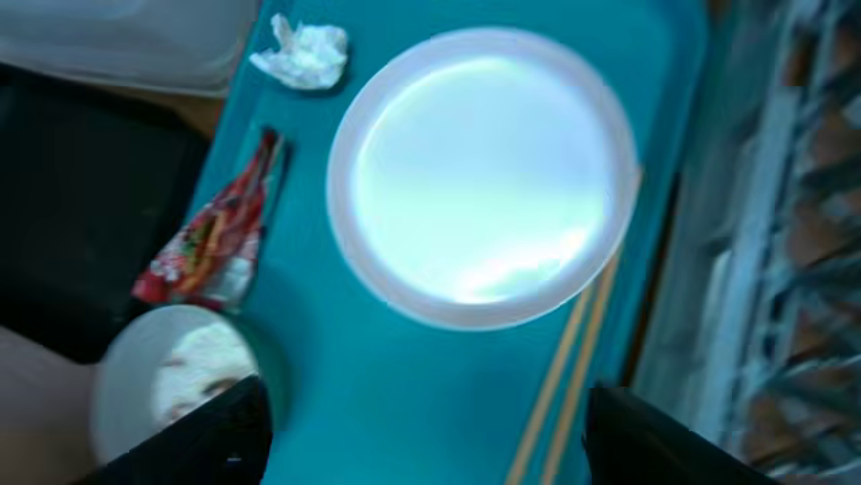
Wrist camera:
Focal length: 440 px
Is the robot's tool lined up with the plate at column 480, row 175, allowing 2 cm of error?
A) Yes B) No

B

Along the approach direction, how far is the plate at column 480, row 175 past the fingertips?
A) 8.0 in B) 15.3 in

A

